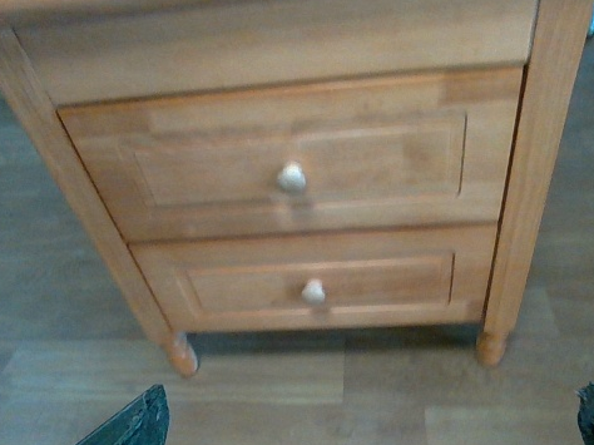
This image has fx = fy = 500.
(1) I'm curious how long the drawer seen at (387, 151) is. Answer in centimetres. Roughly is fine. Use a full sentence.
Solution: Taking its longest dimension, the drawer seen at (387, 151) measures about 36 centimetres.
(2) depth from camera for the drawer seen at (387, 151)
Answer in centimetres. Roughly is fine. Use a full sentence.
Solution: The drawer seen at (387, 151) is at a depth of 42 centimetres.
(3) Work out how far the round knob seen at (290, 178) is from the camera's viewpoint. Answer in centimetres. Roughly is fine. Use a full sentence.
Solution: In this image, the depth of the round knob seen at (290, 178) is roughly 43 centimetres.
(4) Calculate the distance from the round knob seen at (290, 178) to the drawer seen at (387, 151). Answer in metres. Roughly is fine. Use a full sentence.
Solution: The real-world distance between the round knob seen at (290, 178) and the drawer seen at (387, 151) is approximately 0.09 metres.
